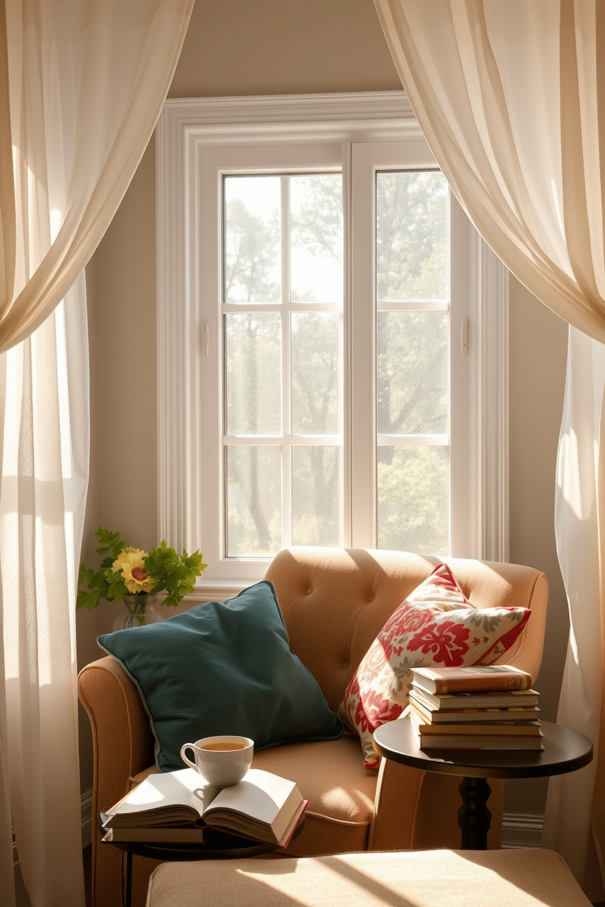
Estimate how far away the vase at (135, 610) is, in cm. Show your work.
Edge pixels: (112, 628), (163, 618)
Real size ≈ 16.3 cm
Size in the image = sqrt((163 - 112)^2 + (628 - 618)^2) = 52 px
Focal length ≈ 780 px
Depth = focal length * real size / size in the image = 780 * 16.3 / 52 = 244.5 cm
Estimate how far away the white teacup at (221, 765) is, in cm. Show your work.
Edge pixels: (180, 754), (253, 754)
Real size ≈ 12.6 cm
Size in the image = 253 - 180 = 73 px
Depth = focal length * real size / size in the image = 780 * 12.6 / 73 = 134.6 cm
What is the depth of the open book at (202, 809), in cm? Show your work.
Edge pixels: (113, 805), (298, 809)
Real size ≈ 30.5 cm
Size in the image = sqrt((298 - 113)^2 + (809 - 805)^2) = 185 px
Depth = focal length * real size / size in the image = 780 * 30.5 / 185 = 128.6 cm
